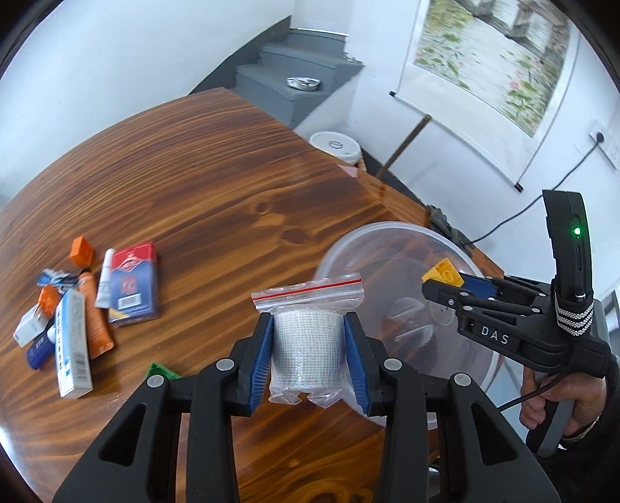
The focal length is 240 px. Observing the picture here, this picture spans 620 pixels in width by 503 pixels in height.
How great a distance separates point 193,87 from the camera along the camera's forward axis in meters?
1.374

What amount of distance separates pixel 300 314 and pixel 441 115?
140.1 cm

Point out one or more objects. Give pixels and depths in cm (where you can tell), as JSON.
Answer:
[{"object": "orange tube", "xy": [97, 313]}, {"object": "round wooden table", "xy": [213, 185], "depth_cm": 40.3}, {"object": "bagged white gauze roll", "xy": [308, 344], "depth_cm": 10.0}, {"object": "clear plastic bowl", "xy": [349, 247]}]

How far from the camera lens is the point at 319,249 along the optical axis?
341mm

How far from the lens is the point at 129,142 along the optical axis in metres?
0.511

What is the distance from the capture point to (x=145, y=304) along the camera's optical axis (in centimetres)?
25.0

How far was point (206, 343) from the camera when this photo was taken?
0.250 meters

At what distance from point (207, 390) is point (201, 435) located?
1.8 centimetres

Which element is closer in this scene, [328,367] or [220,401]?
[220,401]

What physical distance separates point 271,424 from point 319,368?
0.571 ft

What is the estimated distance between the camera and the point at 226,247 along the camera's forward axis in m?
0.330

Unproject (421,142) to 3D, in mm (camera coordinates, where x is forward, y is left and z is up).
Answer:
(1180, -690, 694)

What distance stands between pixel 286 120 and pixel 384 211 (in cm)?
134.2

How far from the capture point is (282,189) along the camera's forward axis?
0.409 m

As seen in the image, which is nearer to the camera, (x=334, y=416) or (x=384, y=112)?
(x=334, y=416)

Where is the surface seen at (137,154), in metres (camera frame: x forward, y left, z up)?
(0.468, 0.444, 0.275)

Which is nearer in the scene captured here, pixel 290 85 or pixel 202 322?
pixel 202 322

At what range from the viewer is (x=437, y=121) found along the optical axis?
1.015 metres
